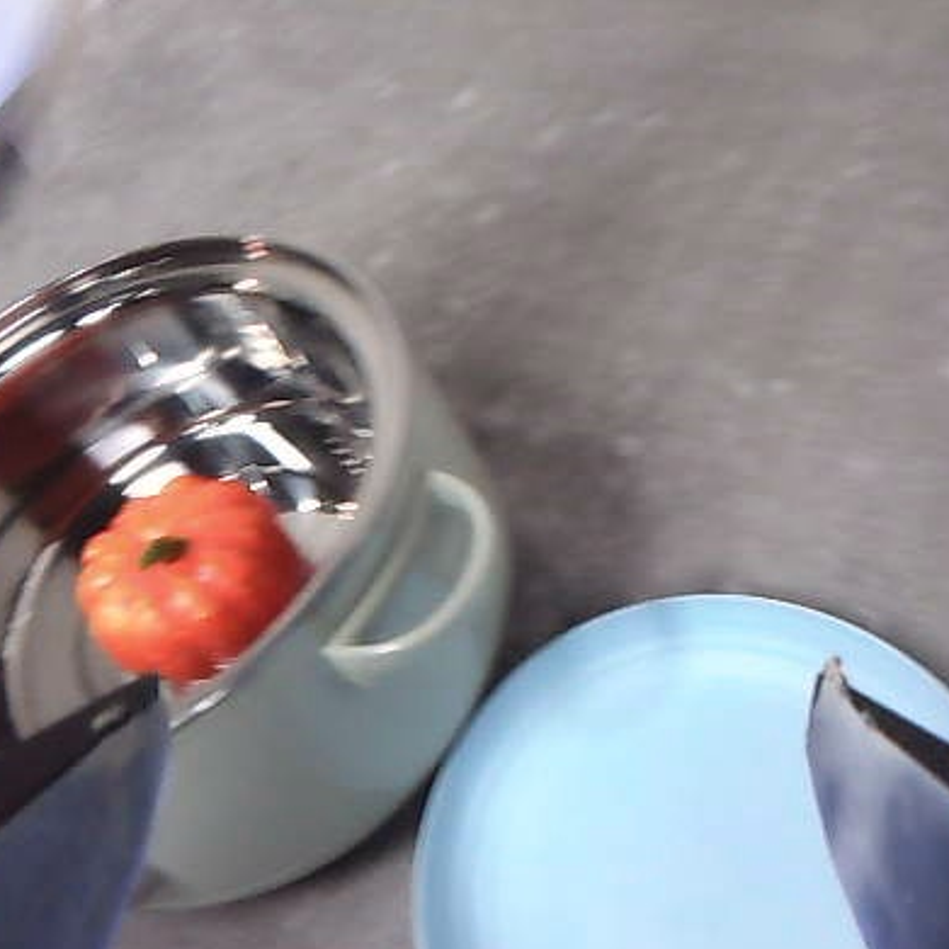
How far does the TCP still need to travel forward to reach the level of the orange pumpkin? about 23.6 cm
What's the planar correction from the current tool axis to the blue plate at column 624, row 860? 4.8 cm right; 18.8 cm down
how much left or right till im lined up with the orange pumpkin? 10.4 cm left
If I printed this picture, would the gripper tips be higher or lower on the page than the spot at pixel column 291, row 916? higher
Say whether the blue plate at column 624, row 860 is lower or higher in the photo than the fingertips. lower
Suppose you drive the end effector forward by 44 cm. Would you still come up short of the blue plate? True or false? false
